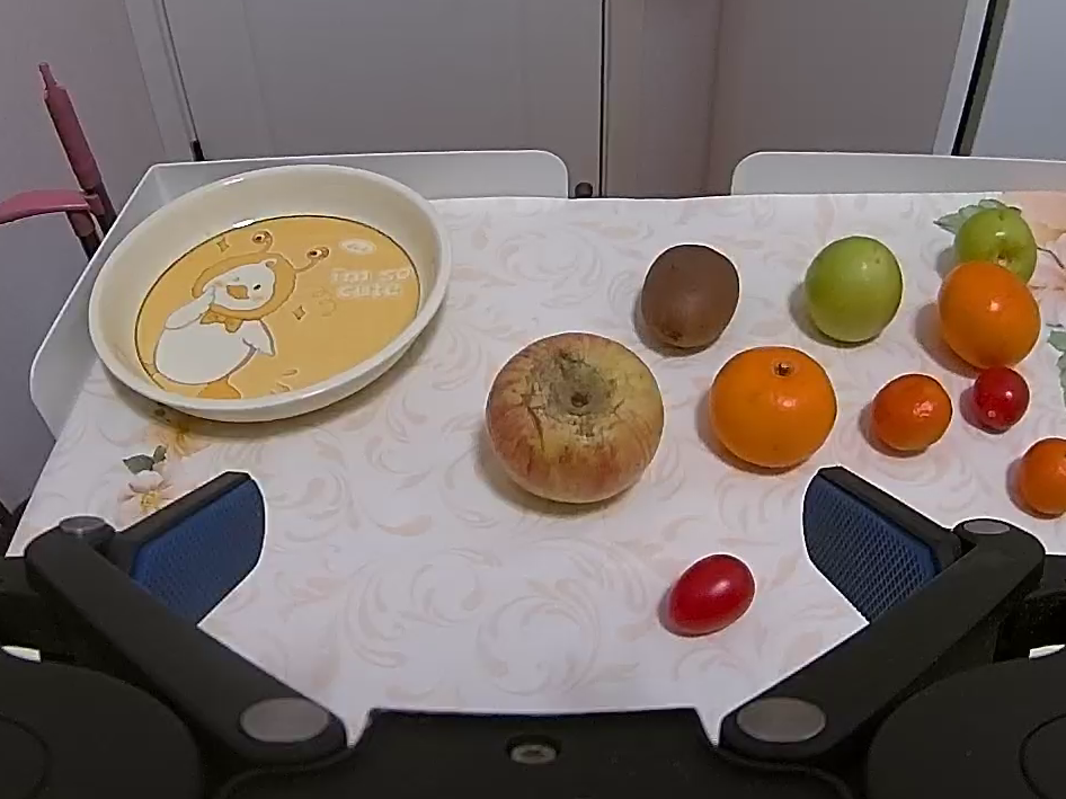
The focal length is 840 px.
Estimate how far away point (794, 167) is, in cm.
51.1
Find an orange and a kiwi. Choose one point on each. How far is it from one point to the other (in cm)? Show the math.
Orange: at (773, 409), depth ≈ 35.0 cm
Kiwi: at (692, 282), depth ≈ 42.2 cm
Offset in the image plane ≈ 6.0 cm
Depth offset = 42.2 − 35.0 = 7.2 cm
Total distance = √(offset in the image plane² + depth offset²) = √(6.0² + 7.2²) = 9.4 cm
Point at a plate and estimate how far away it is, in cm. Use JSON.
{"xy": [266, 292], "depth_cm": 46.1}
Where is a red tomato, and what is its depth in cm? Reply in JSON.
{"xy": [711, 592], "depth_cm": 29.8}
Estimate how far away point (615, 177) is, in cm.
155.7
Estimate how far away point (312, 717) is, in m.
0.060
